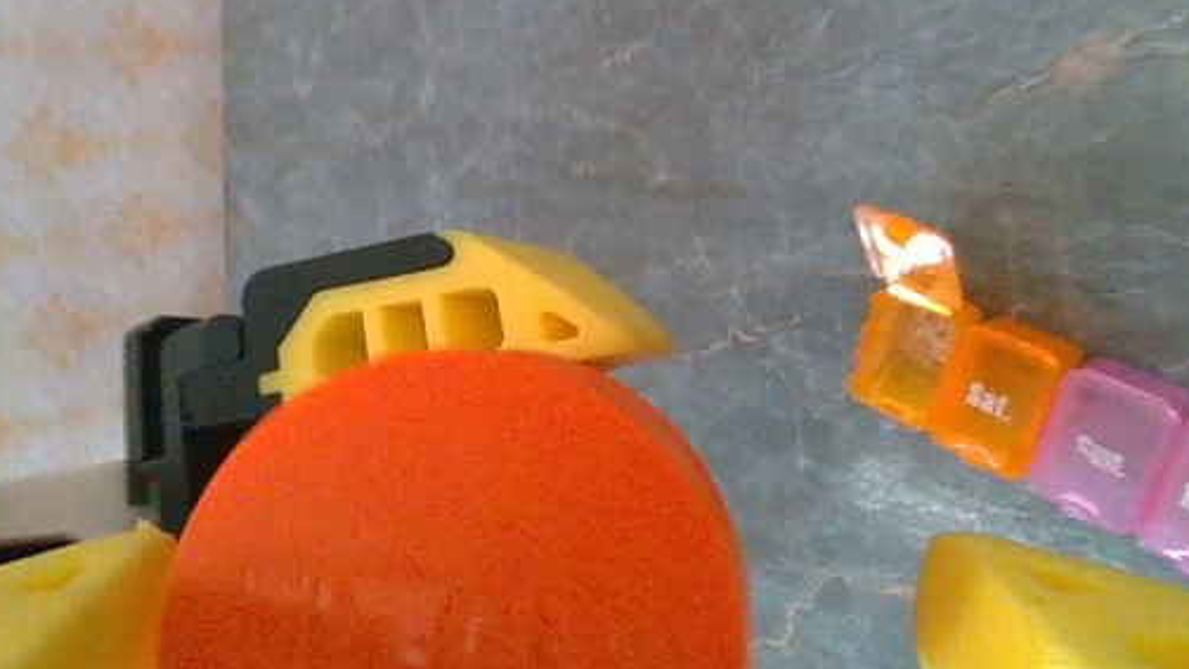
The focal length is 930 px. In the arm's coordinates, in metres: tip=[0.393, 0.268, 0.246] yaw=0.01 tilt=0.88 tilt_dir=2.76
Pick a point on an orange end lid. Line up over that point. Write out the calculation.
Orange end lid: at (457, 589)
Where the gripper would land: (552, 576)
Offset right in the image ≈ 0.008 m, ignoring height (the point only appears left of the landing spot because of the viewpoint)
Offset up in the image ≈ 0.010 m
Image right, in the arm's axes = (cos(yaw), sin(yaw)) = (cos(0.01), sin(0.01)) = (1.000, 0.010)
Image up, in the arm's axes = (-sin(yaw), cos(yaw)) = (-0.010, 1.000)
Move = offset right · image right + offset up · image up = 0.008 · (1.000, 0.010) + 0.010 · (-0.010, 1.000) = (0.008, 0.010) m
Target = tip + move = (0.393, 0.268) + (0.008, 0.010) = (0.401, 0.278) m
Distance to move = √(0.008² + 0.010²) = 0.013 m
Lined up before the move (within 0.02 m)? 0.013 < 0.02, so yes
